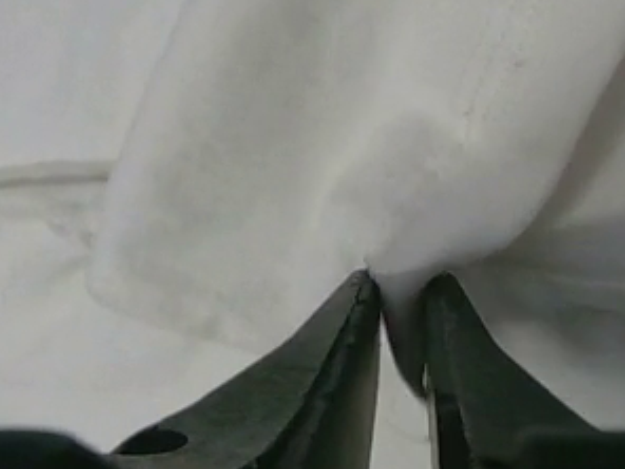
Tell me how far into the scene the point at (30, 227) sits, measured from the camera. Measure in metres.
Somewhere near 0.259 m.
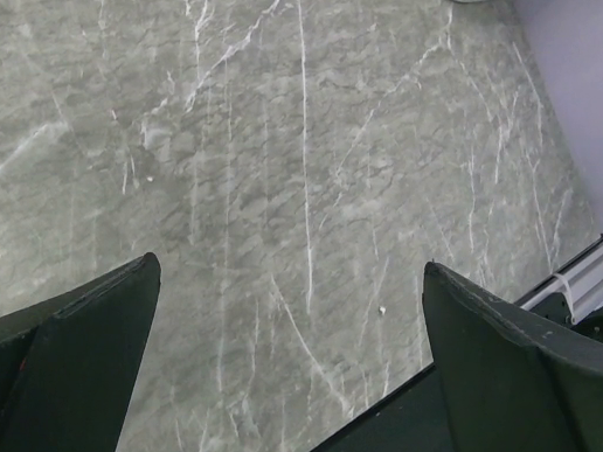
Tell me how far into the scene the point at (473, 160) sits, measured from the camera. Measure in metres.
Somewhere near 0.546 m.
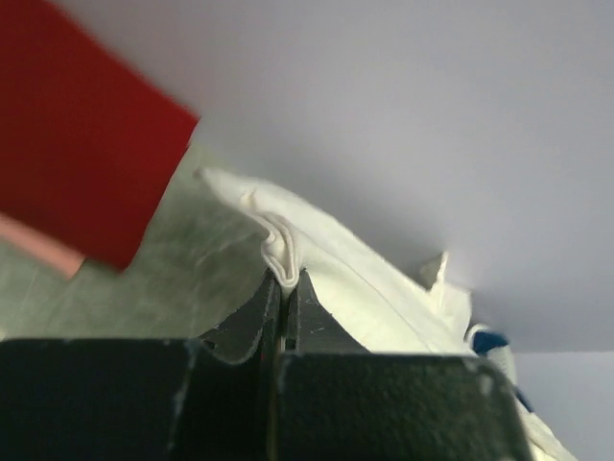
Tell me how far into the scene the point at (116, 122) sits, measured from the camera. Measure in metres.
Somewhere near 0.401 m.
